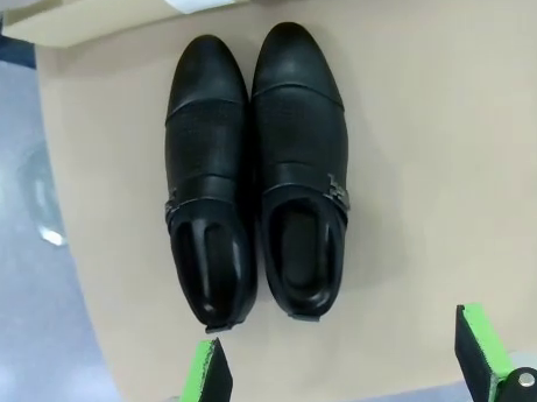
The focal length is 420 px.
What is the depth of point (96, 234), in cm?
44.4
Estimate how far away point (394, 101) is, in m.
0.389
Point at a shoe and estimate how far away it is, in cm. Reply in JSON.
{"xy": [297, 104], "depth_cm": 36.1}
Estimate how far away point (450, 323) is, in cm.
44.6
